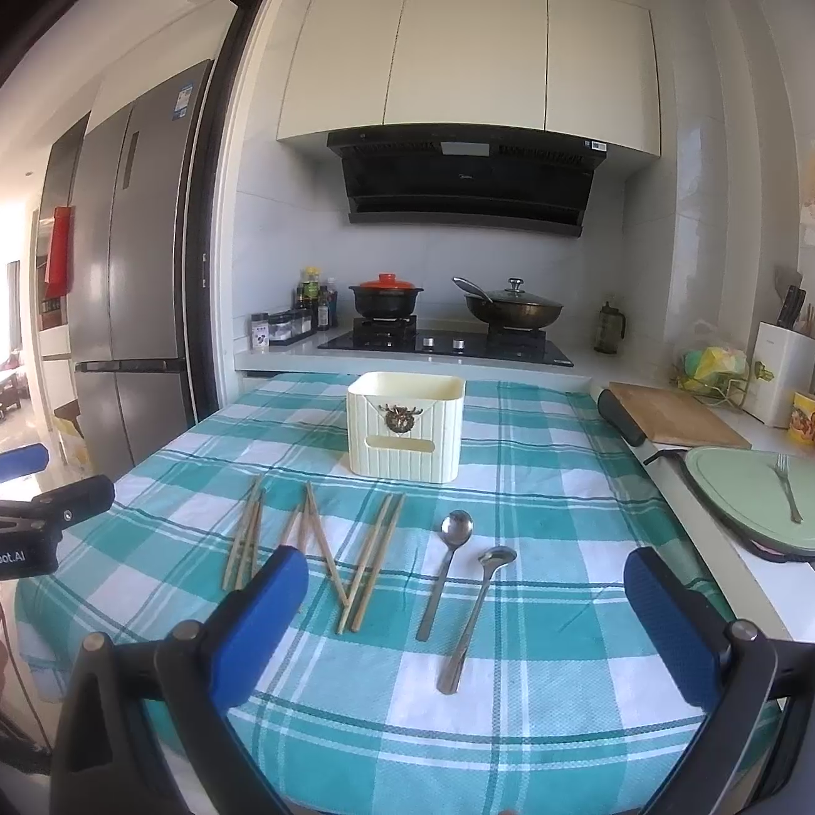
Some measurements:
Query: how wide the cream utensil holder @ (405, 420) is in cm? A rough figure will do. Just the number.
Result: 16
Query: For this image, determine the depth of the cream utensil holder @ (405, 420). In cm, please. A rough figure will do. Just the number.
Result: 51
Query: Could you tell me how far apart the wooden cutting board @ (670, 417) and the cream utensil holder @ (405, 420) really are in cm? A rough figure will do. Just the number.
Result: 49
